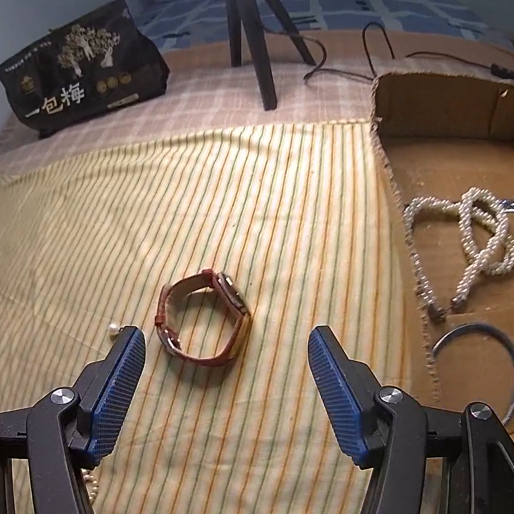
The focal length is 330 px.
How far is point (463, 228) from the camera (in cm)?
17.3
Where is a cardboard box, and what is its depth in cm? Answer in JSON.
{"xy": [449, 135], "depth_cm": 22.5}
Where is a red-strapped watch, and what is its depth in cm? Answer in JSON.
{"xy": [208, 278], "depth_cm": 20.3}
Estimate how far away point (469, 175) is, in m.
0.200
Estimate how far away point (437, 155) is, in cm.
21.9
